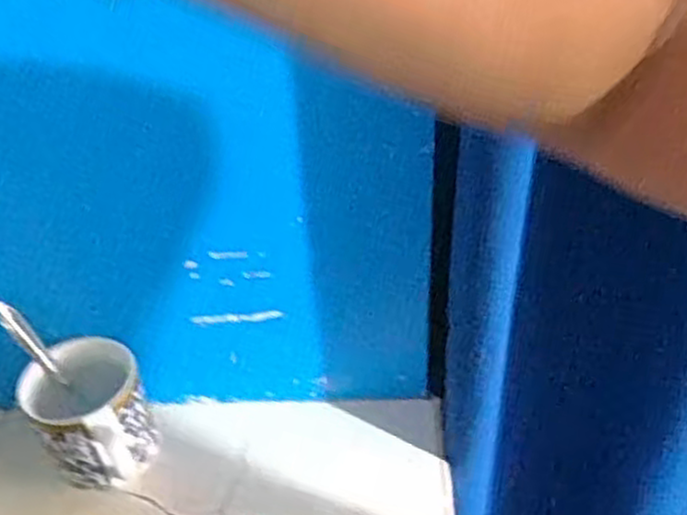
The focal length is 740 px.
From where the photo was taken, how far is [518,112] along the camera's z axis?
0.880 ft

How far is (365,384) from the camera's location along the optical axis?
68.9cm

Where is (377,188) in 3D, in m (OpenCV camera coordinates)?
(0.025, -0.050, 0.534)

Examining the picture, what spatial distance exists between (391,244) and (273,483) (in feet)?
0.779

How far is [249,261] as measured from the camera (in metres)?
0.598

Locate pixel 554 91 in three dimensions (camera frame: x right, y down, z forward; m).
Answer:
(0.076, -0.060, 0.260)

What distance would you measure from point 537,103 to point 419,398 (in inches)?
18.54

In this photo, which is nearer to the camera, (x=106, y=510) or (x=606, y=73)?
(x=606, y=73)

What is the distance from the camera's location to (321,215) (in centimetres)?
56.1

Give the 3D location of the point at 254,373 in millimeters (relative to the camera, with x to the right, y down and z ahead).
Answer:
(-80, 106, 687)

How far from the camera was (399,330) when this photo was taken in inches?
25.17

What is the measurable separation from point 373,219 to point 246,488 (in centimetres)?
26.4

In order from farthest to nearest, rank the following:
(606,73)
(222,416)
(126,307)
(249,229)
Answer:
(222,416) > (126,307) > (249,229) > (606,73)

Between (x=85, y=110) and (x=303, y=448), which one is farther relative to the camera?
(x=303, y=448)

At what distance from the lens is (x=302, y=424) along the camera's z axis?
69.3 cm

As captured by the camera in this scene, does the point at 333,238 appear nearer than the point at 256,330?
Yes

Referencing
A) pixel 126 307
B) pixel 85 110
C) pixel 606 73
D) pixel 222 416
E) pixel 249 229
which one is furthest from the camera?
pixel 222 416

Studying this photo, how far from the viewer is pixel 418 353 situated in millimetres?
659

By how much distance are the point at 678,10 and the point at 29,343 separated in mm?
572

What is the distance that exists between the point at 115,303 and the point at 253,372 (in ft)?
0.448

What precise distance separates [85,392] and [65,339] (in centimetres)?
4.9

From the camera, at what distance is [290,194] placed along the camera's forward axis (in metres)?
0.546

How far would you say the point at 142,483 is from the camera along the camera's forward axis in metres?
0.659
